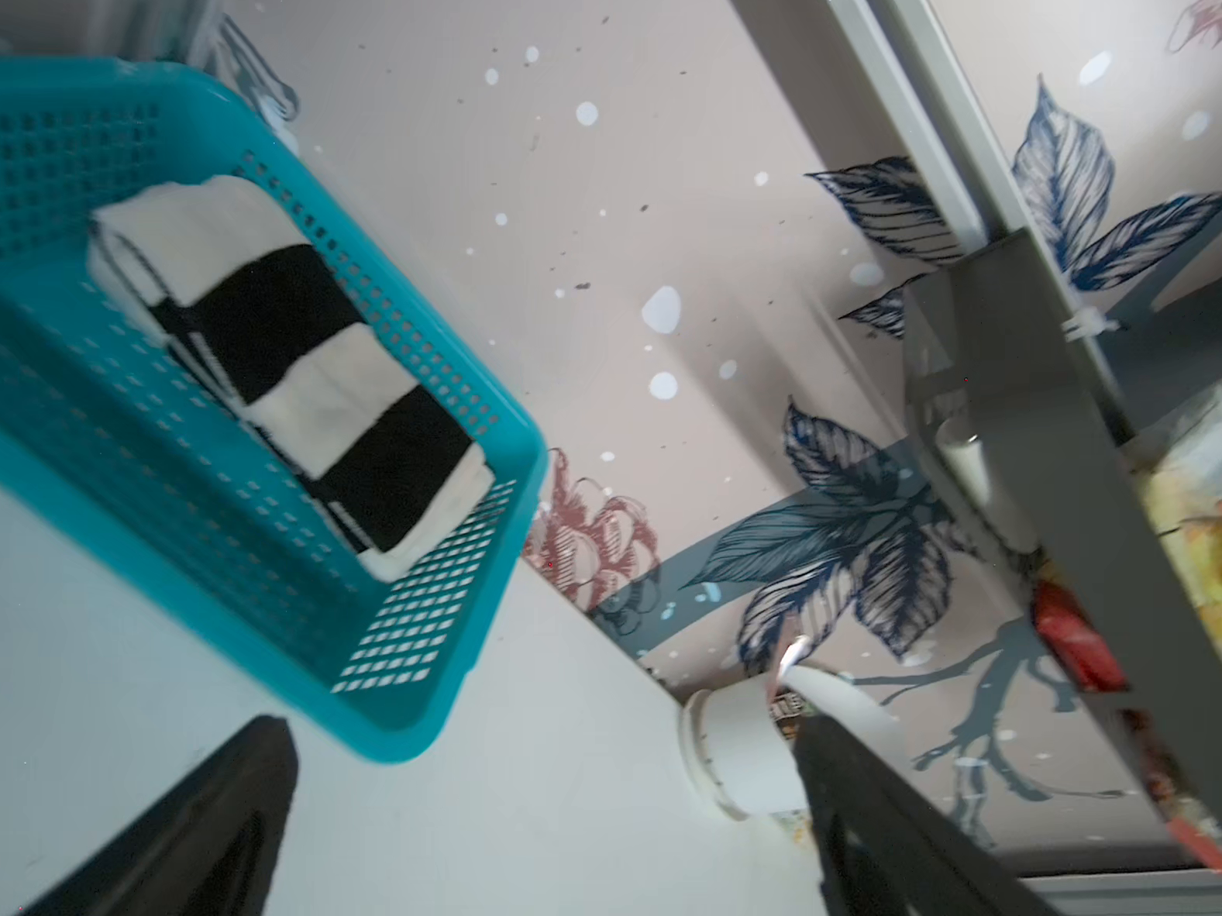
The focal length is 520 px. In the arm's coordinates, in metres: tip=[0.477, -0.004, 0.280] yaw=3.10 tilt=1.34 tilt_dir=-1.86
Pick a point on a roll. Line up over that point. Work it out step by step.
Roll: pixel (290, 366)
Going straight down, the gripper lands at: (124, 878)
Error right in the picture ≈ -0.045 m, after correcting for the viewing angle (in raw pixels, the point is right of the landing spot)
Error up in the picture ≈ 0.210 m
Picture right, in the arm's axes = (cos(yaw), sin(yaw)) = (cos(3.10), sin(3.10)) = (-0.999, 0.042)
Picture up, in the arm's axes = (-sin(yaw), cos(yaw)) = (-0.042, -0.999)
Move = error right × picture right + error up × picture up = -0.045 × (-0.999, 0.042) + 0.210 × (-0.042, -0.999) = (0.036, -0.212) m
Target = tip + move = (0.477, -0.004) + (0.036, -0.212) = (0.513, -0.216) m
Distance to move = √(0.036² + (-0.212)²) = 0.215 m
Lined up to begin with (within 0.02 m)? 0.215 ≥ 0.02, so no
